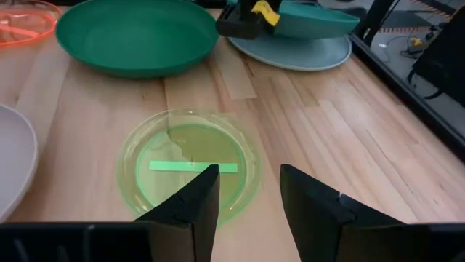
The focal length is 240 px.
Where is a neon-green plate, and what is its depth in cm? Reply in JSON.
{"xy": [186, 139], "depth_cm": 28.8}
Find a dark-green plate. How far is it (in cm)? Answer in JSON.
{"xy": [138, 38], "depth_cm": 40.8}
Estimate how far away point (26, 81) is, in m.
0.317
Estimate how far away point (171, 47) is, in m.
0.403
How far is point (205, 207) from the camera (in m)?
0.070
